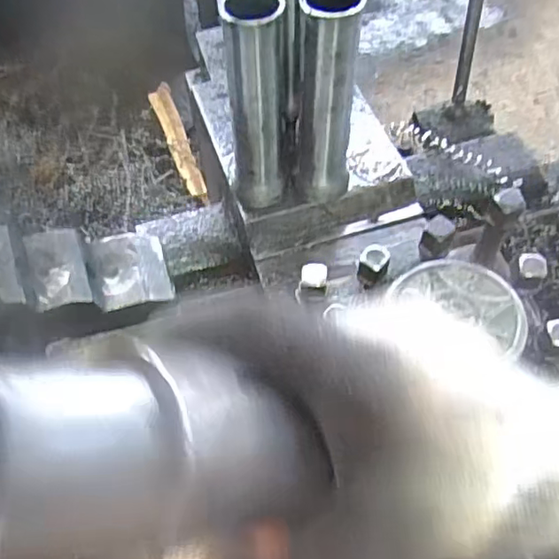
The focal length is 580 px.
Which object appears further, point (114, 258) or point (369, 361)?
point (114, 258)

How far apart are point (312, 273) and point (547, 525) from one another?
241 millimetres

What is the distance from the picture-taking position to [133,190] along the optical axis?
166.9cm

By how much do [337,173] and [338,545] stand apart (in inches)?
18.23

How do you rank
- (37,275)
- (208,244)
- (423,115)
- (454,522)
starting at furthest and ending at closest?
(423,115) → (208,244) → (37,275) → (454,522)

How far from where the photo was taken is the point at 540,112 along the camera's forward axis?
1965mm

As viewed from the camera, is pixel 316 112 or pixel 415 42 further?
pixel 415 42

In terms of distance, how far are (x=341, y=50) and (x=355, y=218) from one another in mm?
176

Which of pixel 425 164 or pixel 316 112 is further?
pixel 425 164

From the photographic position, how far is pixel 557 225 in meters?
0.668

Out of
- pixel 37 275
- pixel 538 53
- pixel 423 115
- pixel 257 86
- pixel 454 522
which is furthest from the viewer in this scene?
pixel 538 53

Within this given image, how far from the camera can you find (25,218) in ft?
5.045

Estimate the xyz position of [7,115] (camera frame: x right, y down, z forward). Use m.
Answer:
(-0.875, -0.519, 1.876)

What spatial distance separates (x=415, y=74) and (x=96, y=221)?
1208 millimetres

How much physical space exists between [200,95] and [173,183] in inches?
45.04

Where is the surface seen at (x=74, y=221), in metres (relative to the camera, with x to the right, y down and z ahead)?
(-0.566, -0.158, 1.585)

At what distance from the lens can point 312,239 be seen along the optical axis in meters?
0.604

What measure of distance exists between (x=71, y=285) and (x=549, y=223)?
20.89 inches

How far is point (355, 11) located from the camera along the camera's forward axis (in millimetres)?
469

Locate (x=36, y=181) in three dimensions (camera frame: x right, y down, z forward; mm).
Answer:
(-706, -281, 1677)

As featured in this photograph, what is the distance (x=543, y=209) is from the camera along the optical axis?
0.677 m

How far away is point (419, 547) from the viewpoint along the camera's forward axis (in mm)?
169

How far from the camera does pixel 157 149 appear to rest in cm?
185.4
